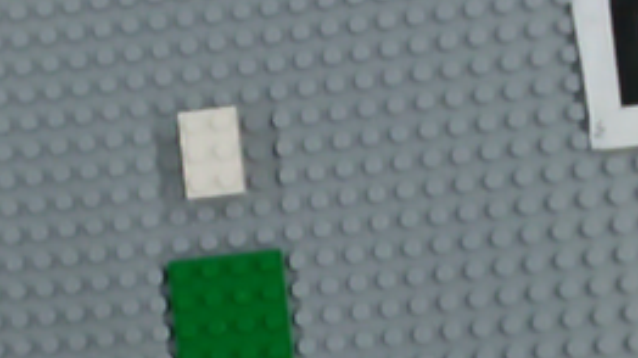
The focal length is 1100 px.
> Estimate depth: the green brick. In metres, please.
About 0.298 meters.
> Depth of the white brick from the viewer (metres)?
Close to 0.298 meters.
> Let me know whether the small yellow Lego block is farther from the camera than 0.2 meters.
I don't see any small yellow Lego block in this image.
